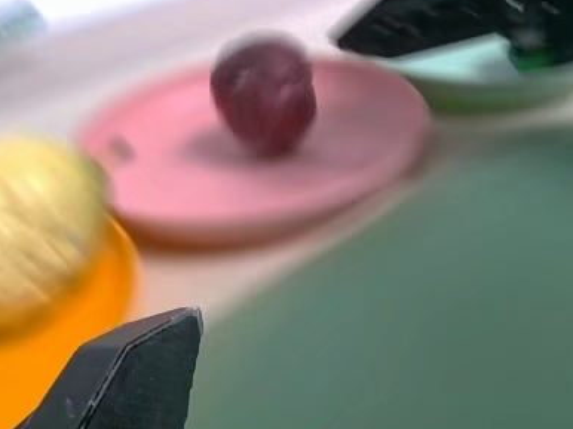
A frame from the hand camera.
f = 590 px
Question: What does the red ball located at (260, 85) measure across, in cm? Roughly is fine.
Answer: Around 5 cm

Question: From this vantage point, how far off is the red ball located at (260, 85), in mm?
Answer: Around 302 mm

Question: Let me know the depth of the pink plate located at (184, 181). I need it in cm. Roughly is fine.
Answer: Around 32 cm

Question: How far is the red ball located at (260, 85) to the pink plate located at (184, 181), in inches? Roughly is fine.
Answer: Around 3 in

